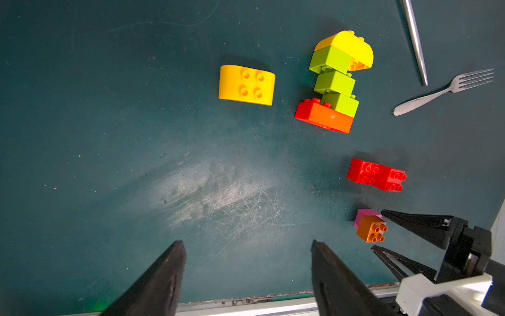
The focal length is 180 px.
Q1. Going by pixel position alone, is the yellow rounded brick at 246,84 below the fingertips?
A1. no

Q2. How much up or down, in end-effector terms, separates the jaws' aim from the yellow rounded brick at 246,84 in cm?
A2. up: 6

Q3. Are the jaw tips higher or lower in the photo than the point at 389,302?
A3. higher

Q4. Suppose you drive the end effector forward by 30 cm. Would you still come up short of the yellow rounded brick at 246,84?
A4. no

